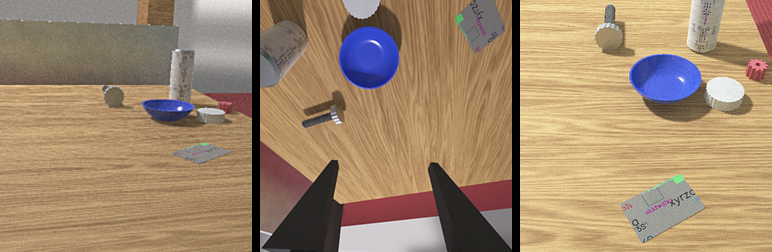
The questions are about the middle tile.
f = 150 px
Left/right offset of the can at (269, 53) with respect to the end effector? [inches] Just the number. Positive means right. -5.2
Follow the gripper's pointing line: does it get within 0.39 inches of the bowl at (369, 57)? No.
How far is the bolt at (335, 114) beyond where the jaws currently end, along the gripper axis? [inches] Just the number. 8.0
